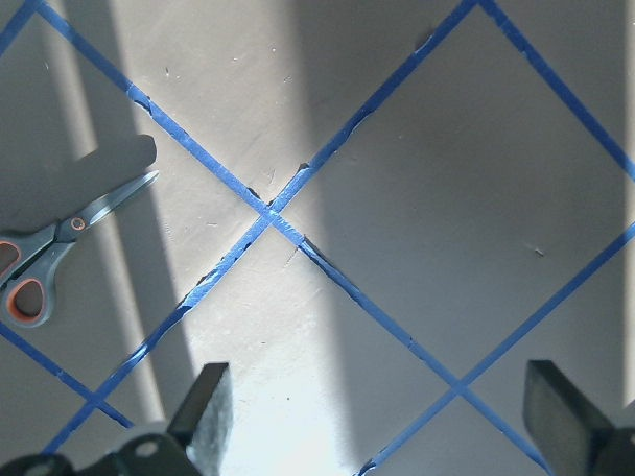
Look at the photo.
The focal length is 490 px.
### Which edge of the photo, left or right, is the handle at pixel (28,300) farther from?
Right.

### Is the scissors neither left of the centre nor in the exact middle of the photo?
No.

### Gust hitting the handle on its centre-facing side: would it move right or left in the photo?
Left.

